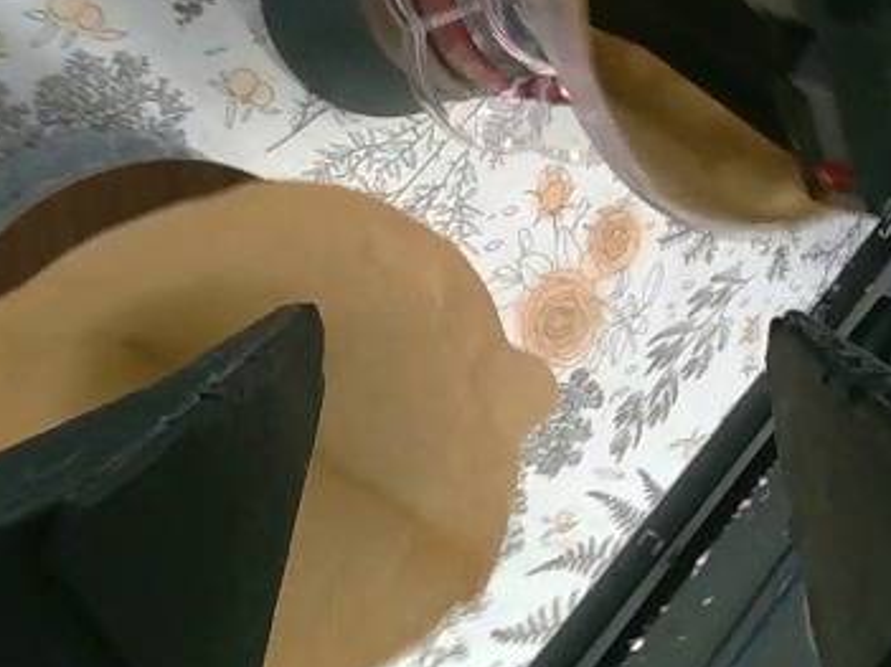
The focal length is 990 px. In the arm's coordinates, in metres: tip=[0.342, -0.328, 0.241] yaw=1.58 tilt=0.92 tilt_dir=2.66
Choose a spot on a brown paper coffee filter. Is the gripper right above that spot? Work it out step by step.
Brown paper coffee filter: at (432, 404)
Where the gripper would land: (391, 273)
Offset right in the image ~ 0.012 m
Offset up in the image ~ -0.030 m
Image right, in the arm's axes = (cos(yaw), sin(yaw)) = (cos(1.58), sin(1.58)) = (-0.009, 1.000)
Image up, in the arm's axes = (-sin(yaw), cos(yaw)) = (-1.000, -0.009)
Move = offset right * image right + offset up * image up = 0.012 * (-0.009, 1.000) + (-0.030) * (-1.000, -0.009) = (0.030, 0.012) m
Goal = tip + move = (0.342, -0.328) + (0.030, 0.012) = (0.372, -0.316) m
Length of the move = sqrt(0.030**2 + 0.012**2) = 0.032 m
Lined up (within 0.02 m)? 0.032 >= 0.02, so no
